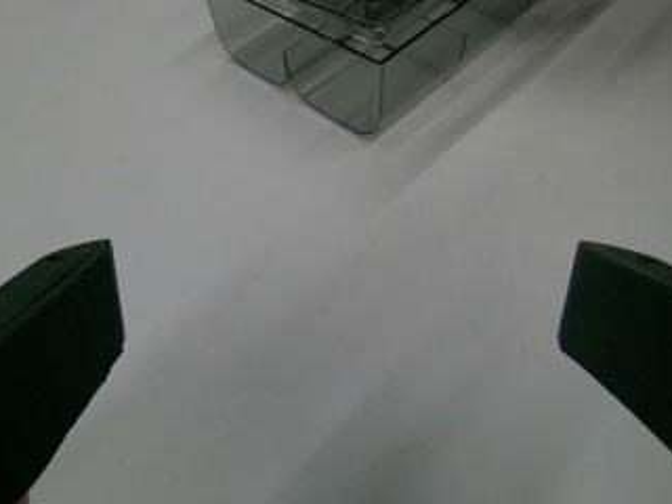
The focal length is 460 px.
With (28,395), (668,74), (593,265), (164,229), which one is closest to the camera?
(28,395)

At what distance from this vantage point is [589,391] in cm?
15.0

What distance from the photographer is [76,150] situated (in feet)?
0.749

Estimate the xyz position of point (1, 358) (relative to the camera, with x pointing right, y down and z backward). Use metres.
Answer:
(-0.044, 0.014, -0.057)

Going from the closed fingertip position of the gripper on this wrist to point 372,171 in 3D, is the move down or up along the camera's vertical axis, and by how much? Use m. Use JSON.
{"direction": "up", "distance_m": 0.038}

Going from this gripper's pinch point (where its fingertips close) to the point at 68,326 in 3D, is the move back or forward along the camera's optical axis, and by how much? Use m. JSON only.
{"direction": "back", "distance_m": 0.041}

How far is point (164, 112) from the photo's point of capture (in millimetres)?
239

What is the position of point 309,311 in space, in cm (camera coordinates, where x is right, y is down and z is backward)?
(-1.0, 2.2, -17.1)

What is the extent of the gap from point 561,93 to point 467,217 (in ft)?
0.300

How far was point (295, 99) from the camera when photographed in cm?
23.8

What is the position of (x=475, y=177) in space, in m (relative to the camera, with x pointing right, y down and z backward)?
(0.060, -0.032, -0.201)

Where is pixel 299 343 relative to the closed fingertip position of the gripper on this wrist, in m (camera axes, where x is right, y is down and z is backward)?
(-0.016, 0.031, -0.052)

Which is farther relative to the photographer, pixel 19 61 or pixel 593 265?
pixel 19 61

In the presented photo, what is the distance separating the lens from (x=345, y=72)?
0.195 meters

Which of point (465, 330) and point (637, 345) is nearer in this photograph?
point (637, 345)

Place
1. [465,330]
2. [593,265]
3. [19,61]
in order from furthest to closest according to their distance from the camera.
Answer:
[19,61]
[465,330]
[593,265]

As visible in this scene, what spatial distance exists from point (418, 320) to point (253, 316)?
0.061m

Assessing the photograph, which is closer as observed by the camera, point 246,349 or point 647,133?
point 246,349

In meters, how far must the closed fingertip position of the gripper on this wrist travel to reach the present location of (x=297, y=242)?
0.079

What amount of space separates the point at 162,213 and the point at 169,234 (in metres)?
0.013

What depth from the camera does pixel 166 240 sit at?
19.3 cm

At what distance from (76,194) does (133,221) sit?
0.038m

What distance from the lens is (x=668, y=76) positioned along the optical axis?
228 millimetres

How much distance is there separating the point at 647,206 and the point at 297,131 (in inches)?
6.03

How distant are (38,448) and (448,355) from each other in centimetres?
12.5

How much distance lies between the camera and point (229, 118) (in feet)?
0.764

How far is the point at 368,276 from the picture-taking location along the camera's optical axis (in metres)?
0.178
